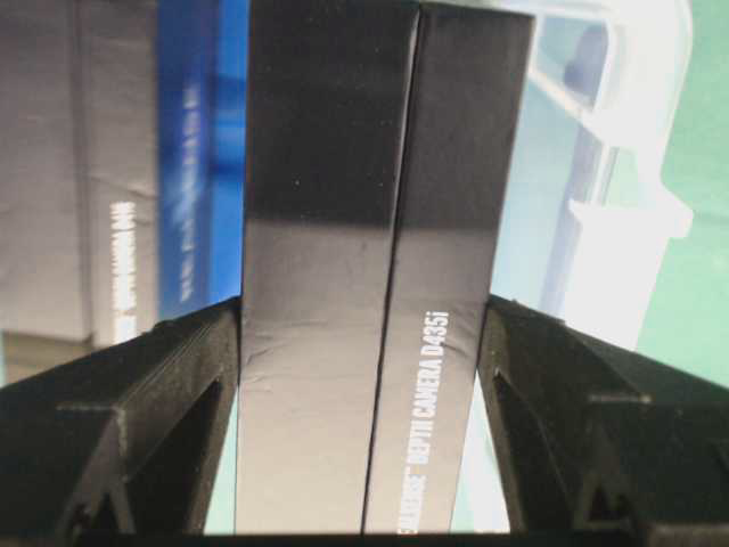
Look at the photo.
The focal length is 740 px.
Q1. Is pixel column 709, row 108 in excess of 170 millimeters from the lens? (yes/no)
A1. Yes.

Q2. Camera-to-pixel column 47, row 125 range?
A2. 221 millimeters.

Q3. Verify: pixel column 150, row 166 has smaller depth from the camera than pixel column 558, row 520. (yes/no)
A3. No.

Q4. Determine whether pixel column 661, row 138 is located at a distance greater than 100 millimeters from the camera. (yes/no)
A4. Yes.

